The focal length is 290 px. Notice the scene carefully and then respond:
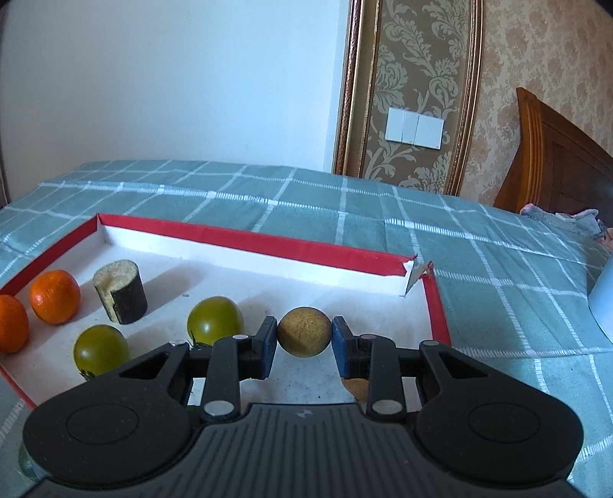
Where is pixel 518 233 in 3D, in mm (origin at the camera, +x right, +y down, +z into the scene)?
(364, -38, 384)

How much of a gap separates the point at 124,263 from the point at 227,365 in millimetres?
145

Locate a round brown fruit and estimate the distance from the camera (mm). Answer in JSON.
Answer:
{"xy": [305, 330], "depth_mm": 127}

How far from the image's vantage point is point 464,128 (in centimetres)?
67.6

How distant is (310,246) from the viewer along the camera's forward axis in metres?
0.22

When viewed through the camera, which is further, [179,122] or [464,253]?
[179,122]

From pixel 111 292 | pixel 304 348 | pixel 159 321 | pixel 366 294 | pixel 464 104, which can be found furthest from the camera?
pixel 464 104

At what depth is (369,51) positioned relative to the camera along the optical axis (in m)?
0.55

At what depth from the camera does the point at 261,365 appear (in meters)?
0.09

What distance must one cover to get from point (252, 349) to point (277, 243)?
136 mm

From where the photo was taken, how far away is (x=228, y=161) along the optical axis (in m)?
0.75

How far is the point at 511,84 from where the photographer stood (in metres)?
0.64

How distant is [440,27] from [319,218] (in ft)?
2.24

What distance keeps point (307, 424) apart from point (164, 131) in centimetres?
83.2

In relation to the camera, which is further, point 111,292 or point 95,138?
point 95,138

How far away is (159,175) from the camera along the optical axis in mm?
449

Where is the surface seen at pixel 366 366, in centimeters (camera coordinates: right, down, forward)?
(2.1, 3.8, 9.1)

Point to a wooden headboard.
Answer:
(556, 161)

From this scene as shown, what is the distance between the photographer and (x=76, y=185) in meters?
0.40
